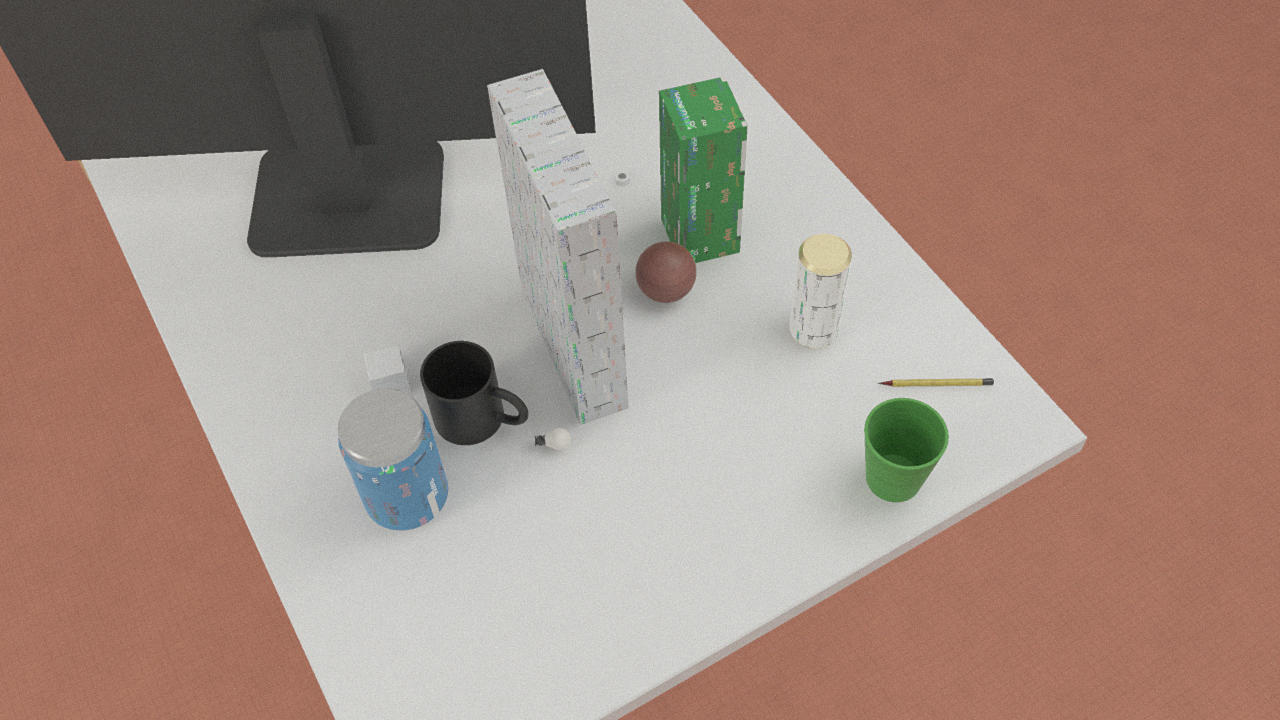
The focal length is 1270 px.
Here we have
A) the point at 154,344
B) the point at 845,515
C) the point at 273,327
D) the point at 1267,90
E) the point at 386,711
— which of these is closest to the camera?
the point at 386,711

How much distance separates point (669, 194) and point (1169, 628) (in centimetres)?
112.5

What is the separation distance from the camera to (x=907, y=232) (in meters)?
2.40

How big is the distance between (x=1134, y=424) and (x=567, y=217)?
1.43 meters

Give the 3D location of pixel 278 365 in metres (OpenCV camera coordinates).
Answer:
(-0.388, 0.006, 1.365)

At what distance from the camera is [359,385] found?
4.422 ft

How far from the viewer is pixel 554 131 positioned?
112.3cm

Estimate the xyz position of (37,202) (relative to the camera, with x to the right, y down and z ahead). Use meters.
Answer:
(-1.184, -0.310, 2.501)

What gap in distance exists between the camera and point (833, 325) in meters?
1.33

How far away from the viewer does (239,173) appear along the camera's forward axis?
152.6 cm

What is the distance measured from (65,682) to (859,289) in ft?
4.48

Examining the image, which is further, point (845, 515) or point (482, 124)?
point (482, 124)

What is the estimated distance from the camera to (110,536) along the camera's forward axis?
2.08 metres

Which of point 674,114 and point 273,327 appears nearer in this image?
point 674,114

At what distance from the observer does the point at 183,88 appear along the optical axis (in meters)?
1.34

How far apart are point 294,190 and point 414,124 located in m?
0.19

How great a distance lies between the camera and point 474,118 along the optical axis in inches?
54.95
